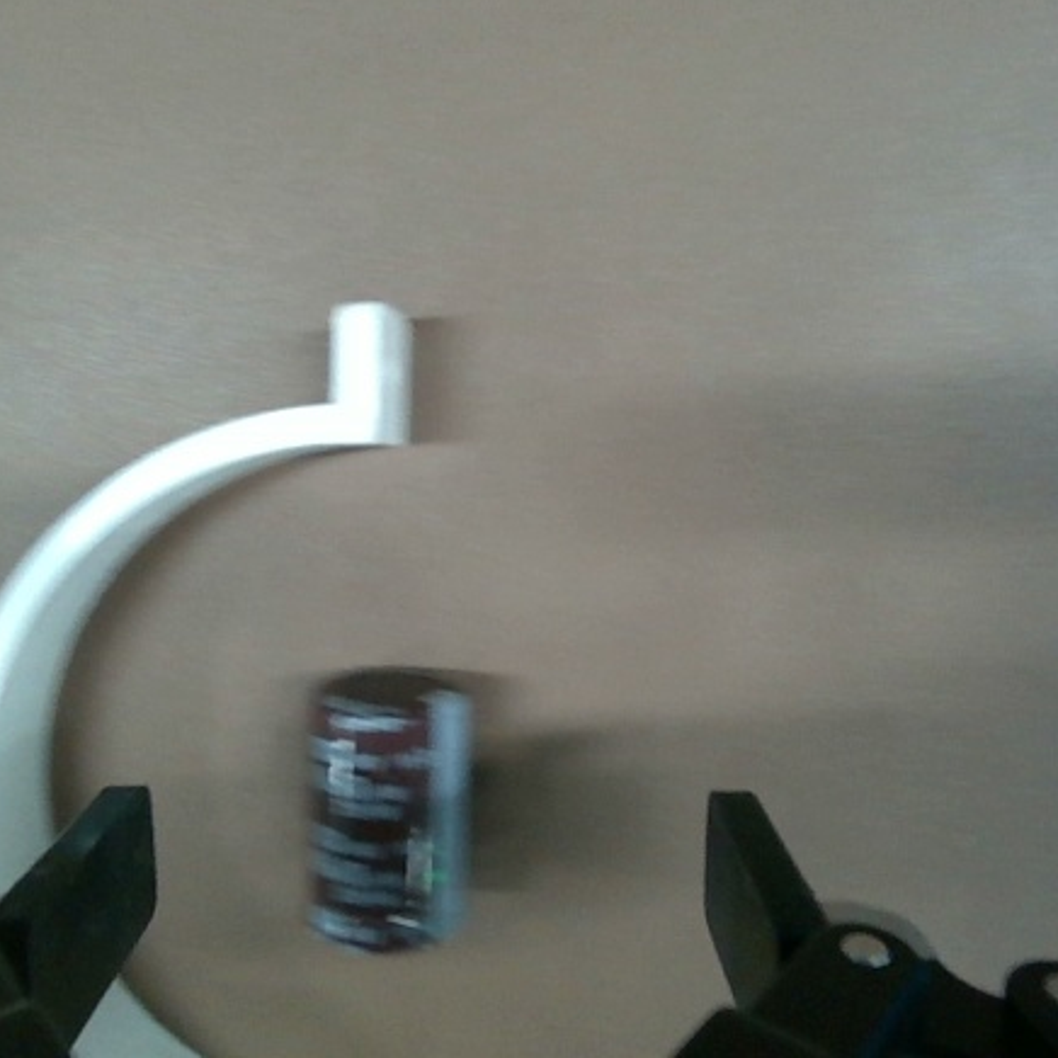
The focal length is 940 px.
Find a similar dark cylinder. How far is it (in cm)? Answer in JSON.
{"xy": [391, 811], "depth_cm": 16.9}
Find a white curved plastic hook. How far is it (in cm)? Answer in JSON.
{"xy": [115, 535], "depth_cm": 17.9}
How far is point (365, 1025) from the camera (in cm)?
20.3
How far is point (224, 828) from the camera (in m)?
0.202
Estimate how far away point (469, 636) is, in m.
0.193
